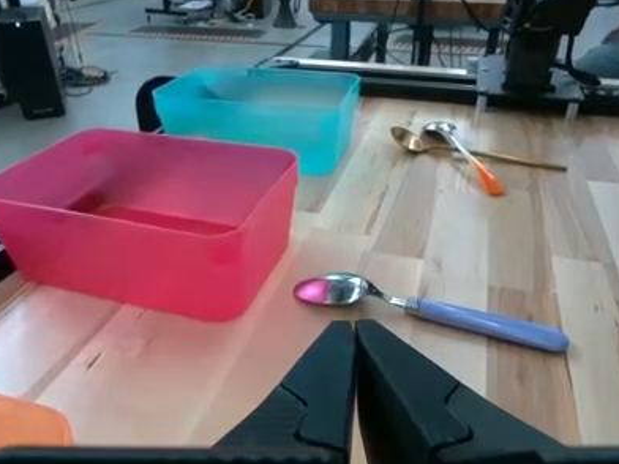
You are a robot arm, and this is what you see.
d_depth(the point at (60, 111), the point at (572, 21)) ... 272.2 cm.
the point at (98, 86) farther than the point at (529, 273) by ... 339.0 cm.
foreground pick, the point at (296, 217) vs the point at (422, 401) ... The point at (422, 401).
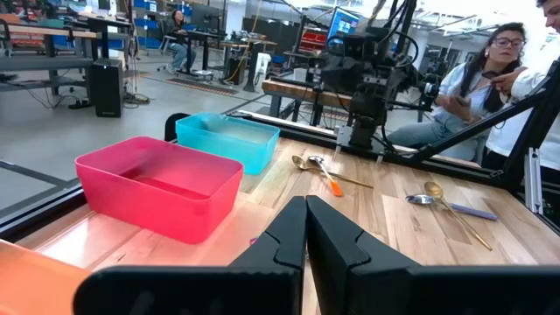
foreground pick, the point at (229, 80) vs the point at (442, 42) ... The point at (442, 42).
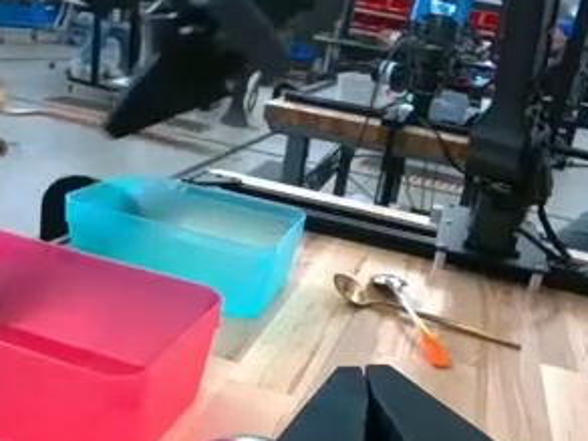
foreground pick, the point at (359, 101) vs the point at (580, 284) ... The point at (580, 284).
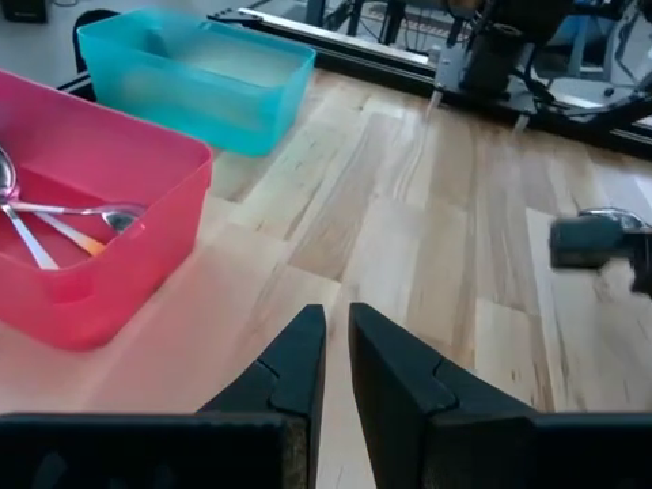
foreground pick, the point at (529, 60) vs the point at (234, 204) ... The point at (234, 204).
